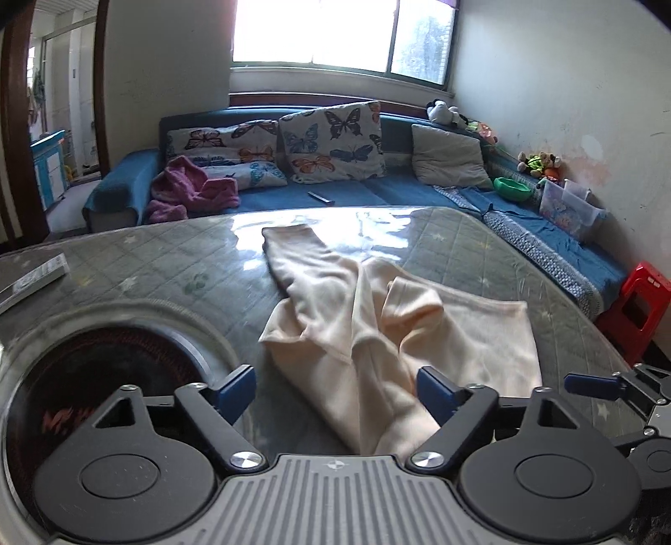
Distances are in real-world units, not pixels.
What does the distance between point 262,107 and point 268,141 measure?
328 millimetres

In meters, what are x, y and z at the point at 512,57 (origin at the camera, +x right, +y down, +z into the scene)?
(1.411, -1.915, 1.655)

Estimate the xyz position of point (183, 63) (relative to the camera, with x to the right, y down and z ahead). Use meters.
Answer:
(-0.859, -1.291, 1.211)

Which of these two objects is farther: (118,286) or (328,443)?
(118,286)

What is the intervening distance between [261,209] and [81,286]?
3.286 ft

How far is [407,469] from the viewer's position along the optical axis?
6.1cm

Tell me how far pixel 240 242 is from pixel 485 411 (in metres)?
0.380

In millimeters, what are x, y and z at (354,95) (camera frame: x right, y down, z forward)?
(140, -1655, 2202)

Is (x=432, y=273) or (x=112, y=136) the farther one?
(x=112, y=136)

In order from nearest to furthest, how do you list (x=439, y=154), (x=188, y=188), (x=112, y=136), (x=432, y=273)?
1. (x=432, y=273)
2. (x=188, y=188)
3. (x=112, y=136)
4. (x=439, y=154)

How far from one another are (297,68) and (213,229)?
223.5 cm

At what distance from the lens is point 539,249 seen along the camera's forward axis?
1282mm

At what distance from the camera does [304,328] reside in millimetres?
261

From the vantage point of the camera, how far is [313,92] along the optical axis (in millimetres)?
2079

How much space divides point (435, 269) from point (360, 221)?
15.1 cm

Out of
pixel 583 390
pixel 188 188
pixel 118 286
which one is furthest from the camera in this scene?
pixel 188 188

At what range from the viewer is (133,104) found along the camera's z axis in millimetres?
1225

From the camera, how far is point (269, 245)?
1.240 feet

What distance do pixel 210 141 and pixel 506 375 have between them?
1620mm

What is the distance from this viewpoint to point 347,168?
64.77 inches

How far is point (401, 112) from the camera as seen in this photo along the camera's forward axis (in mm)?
2177

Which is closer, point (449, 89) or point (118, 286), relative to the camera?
point (118, 286)

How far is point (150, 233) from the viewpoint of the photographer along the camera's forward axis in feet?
1.311
